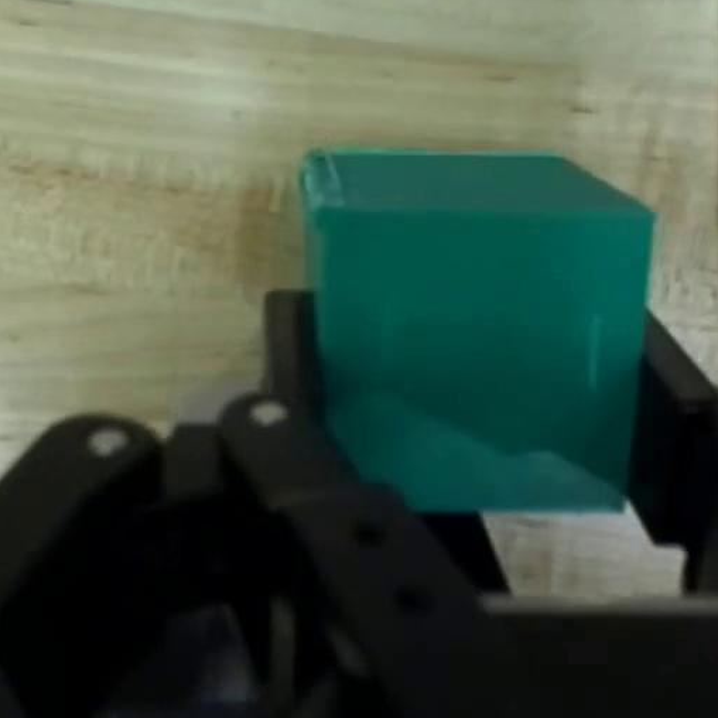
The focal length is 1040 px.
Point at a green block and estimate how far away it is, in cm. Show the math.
Position in the image: (482, 330)
Edge pixels: (316, 329), (642, 337)
Apparent size = √((642 - 316)² + (337 - 329)²) = 326 px
Actual size ≈ 4.5 cm
Distance = focal length · actual size / apparent size = 1040 · 4.5 / 326 = 14.4 cm
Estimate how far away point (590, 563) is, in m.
0.212
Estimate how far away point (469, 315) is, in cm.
14.2
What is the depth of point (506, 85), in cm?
18.8
